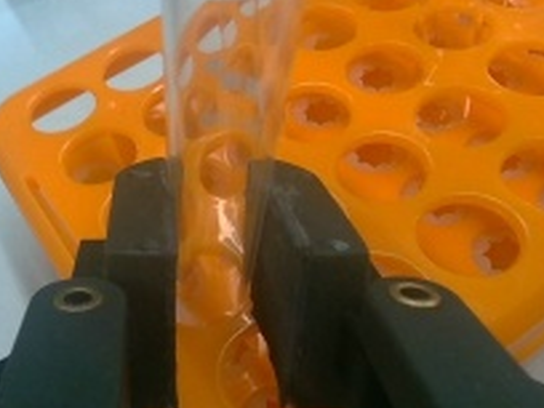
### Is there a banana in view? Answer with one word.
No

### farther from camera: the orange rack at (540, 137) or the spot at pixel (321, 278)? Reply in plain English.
It would be the orange rack at (540, 137).

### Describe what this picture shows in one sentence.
Two dark gripper jaws hold a transparent tube in front of an orange rack with rows of round holes, on a pale surface.

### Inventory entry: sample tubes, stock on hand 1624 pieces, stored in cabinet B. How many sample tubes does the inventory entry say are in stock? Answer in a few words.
1624 pieces

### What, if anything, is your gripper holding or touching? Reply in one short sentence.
The gripper is holding a clear tube between its two dark jaws.

